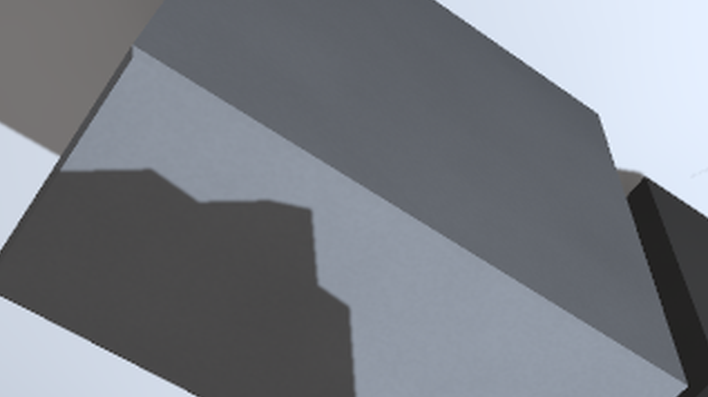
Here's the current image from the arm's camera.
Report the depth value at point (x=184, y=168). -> 12.1 cm
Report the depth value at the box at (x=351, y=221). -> 12.3 cm
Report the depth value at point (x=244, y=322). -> 13.2 cm
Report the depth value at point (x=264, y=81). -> 12.7 cm
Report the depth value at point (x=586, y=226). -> 15.5 cm
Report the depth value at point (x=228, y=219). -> 12.4 cm
